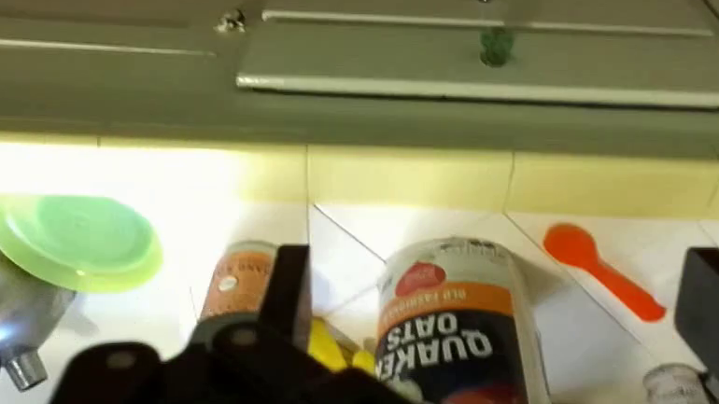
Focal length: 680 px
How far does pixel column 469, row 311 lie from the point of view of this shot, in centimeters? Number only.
49.7
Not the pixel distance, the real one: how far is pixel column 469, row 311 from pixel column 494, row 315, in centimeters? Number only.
1.8
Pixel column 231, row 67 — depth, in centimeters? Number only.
61.1
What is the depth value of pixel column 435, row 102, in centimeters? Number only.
57.3
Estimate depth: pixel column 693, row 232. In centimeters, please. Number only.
54.6
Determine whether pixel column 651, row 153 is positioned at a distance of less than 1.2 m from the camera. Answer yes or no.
yes
